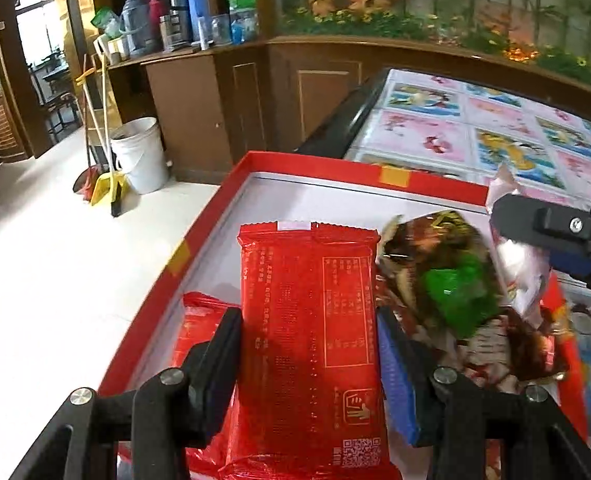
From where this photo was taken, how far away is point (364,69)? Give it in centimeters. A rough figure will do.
approx. 120 cm
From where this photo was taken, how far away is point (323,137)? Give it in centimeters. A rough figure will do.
approx. 40 cm
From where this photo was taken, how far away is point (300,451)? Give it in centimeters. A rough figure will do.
approx. 9 cm
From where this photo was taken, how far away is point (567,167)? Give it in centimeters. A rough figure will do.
approx. 33 cm
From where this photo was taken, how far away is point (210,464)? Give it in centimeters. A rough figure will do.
approx. 12 cm
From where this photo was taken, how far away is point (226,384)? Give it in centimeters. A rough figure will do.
approx. 9 cm
